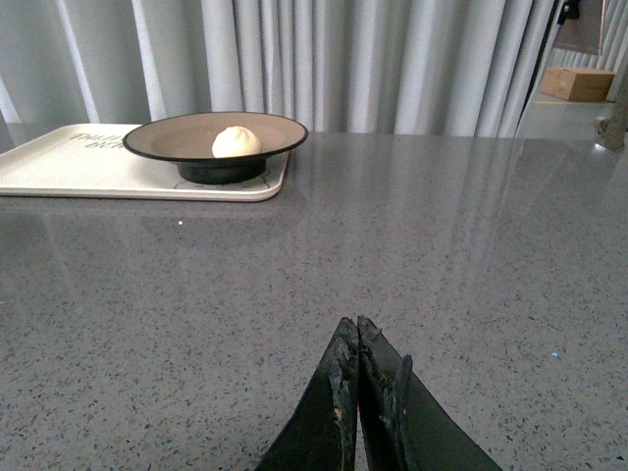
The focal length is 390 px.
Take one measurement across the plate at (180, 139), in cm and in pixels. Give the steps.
Physical size ≈ 19.0 cm
Edges: (126, 148), (294, 148)
Size in pixels = 294 − 126 = 168 px
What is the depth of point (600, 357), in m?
0.248
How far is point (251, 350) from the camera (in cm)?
24.7
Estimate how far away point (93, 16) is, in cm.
62.9
